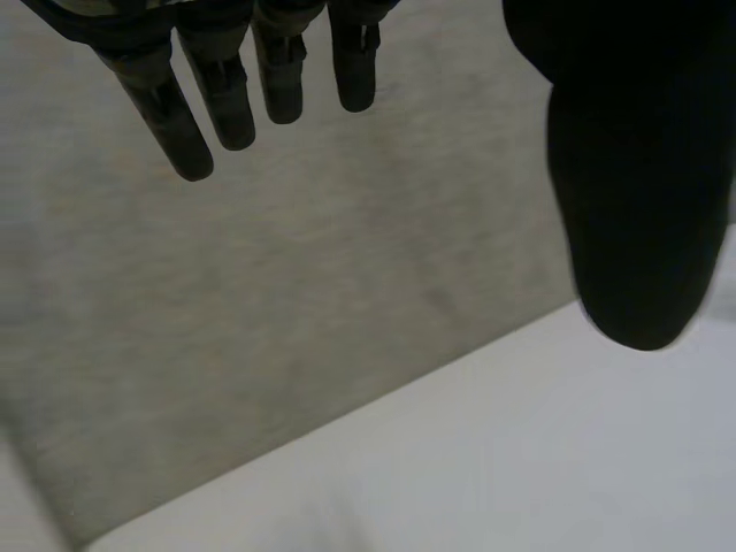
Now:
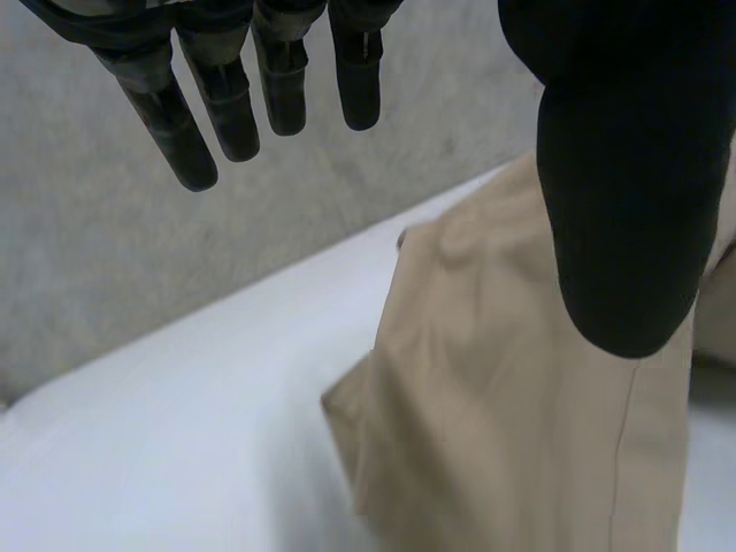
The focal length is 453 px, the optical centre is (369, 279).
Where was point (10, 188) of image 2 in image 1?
[116, 318]
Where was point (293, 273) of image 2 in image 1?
[383, 407]
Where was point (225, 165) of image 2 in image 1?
[320, 295]
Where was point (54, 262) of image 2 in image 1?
[144, 393]
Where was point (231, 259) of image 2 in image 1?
[318, 390]
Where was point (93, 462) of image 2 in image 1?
out of view
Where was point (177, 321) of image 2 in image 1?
[258, 457]
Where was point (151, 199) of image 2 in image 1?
[245, 329]
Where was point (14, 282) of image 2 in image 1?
[102, 413]
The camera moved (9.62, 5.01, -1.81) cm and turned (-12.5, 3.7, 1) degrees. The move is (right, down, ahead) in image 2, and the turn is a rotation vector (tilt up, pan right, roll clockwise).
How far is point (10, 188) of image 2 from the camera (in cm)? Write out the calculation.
Same point in image 1: (116, 318)
Lens distortion: small
Corrected for the turn = (116, 318) rotated by (12.5, -3.7, -1) degrees = (75, 223)
Parallax in x = 75 − 10 = 65 px
Pixels from centre = 75 − 369 = -294 px
Depth = (focal length × move right − pixels from centre × move ahead) / parallax = (453 × 9.62 − (-294) × (-1.81)) / 65 = (4357.86 − 532.14) / 65 = 3825.72 / 65 = 58.9 cm
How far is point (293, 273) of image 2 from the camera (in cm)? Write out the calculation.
Same point in image 1: (383, 407)
Lens distortion: small
Corrected for the turn = (383, 407) rotated by (12.5, -3.7, -1) degrees = (355, 305)
Parallax in x = 355 − 293 = 62 px
Pixels from centre = 355 − 369 = -14 px
Depth = (focal length × move right − pixels from centre × move ahead) / parallax = (453 × 9.62 − (-14) × (-1.81)) / 62 = (4357.86 − 25.34) / 62 = 4332.52 / 62 = 69.9 cm
